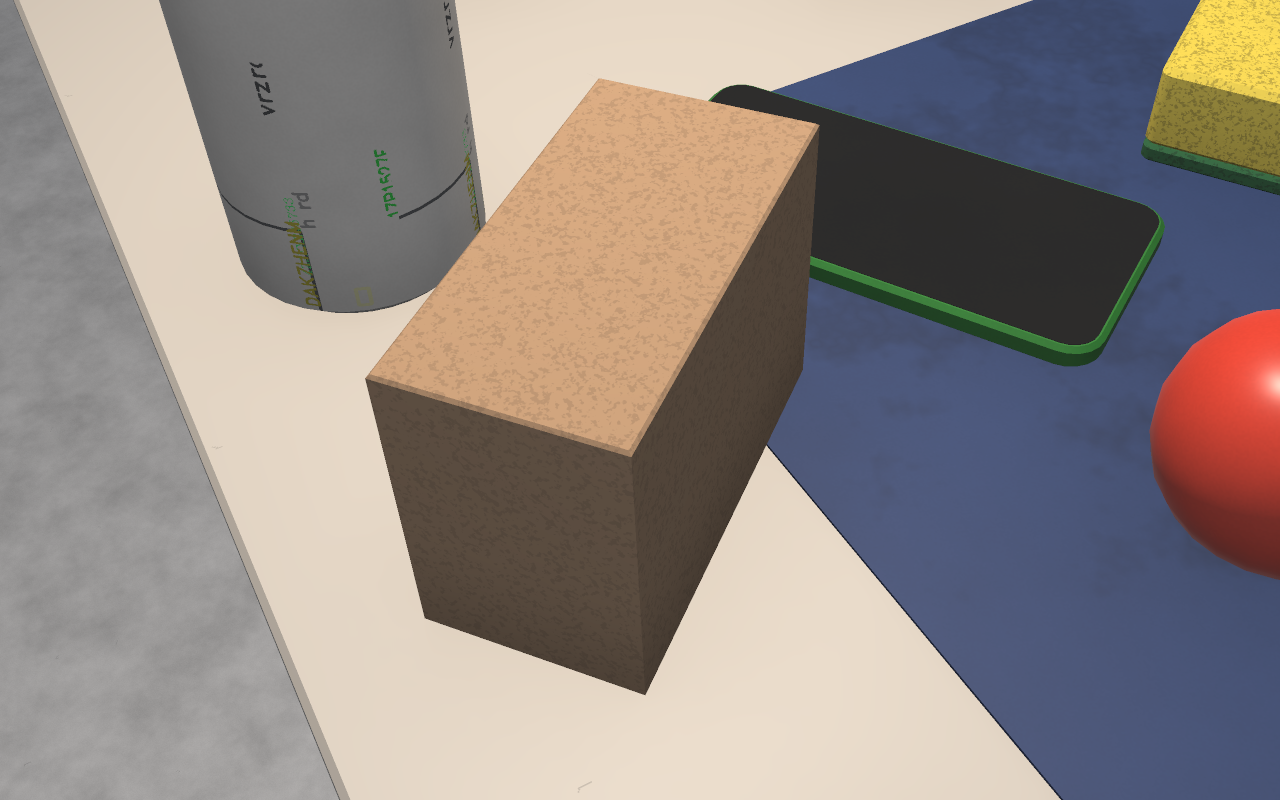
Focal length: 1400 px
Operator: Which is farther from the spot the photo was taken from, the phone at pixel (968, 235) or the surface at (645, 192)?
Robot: the phone at pixel (968, 235)
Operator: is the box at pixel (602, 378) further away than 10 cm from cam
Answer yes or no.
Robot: yes
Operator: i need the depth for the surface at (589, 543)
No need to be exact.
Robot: 29 cm
